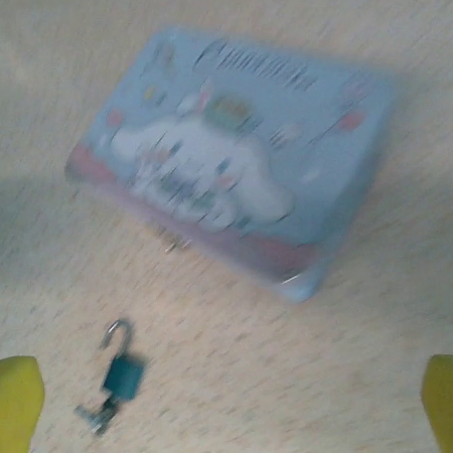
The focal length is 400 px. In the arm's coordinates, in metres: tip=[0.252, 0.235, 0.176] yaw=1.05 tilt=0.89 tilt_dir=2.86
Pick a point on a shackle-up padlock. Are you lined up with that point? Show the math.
Shackle-up padlock: pixel (125, 373)
Going straight down, the gripper lands at: (309, 388)
Gap right in the image ≈ -0.122 m
Gap up in the image ≈ 0.011 m
Image right, in the arm's axes = (cos(yaw), sin(yaw)) = (cos(1.05), sin(1.05)) = (0.498, 0.867)
Image up, in the arm's axes = (-sin(yaw), cos(yaw)) = (-0.867, 0.498)
Move = gap right × image right + gap up × image up = -0.122 × (0.498, 0.867) + 0.011 × (-0.867, 0.498) = (-0.070, -0.100) m
Target = tip + move = (0.252, 0.235) + (-0.070, -0.100) = (0.182, 0.135) m
Length of the move = √((-0.070)² + (-0.100)²) = 0.122 m
Lined up (within 0.02 m)? 0.122 ≥ 0.02, so no
